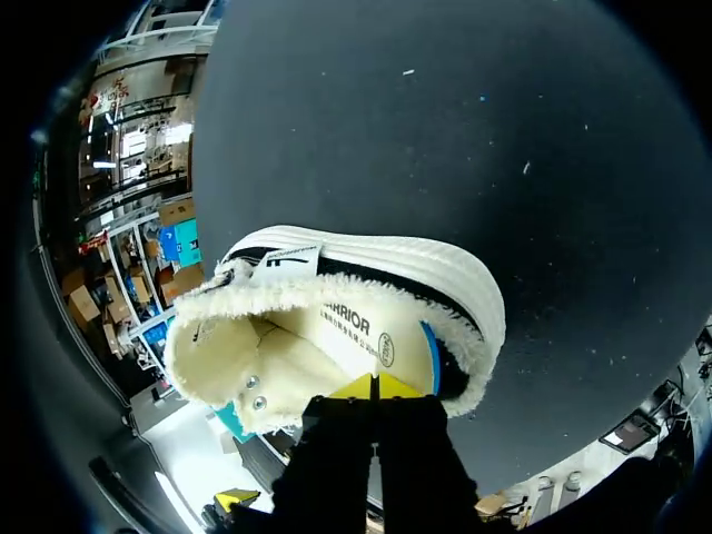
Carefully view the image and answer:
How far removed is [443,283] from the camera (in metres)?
0.084

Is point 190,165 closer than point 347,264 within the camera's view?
No

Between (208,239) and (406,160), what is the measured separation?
16.40 inches

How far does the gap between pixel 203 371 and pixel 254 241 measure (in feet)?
0.342

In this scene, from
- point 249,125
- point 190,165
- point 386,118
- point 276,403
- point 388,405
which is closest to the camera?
point 388,405

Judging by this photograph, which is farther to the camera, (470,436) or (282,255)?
(470,436)

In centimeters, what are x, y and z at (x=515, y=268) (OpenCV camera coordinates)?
(6.6, -0.7, 9.2)

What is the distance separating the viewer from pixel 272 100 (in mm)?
143

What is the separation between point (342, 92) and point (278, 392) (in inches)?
7.53

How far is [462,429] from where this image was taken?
148 mm

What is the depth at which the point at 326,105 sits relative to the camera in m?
0.117

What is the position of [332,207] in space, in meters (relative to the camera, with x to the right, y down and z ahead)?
(-0.026, -0.050, 0.146)

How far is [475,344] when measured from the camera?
0.074 meters

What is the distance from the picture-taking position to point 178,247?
103.6 cm

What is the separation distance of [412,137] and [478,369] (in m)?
0.108

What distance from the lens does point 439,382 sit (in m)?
0.085

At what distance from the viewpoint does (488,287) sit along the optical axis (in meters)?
0.093
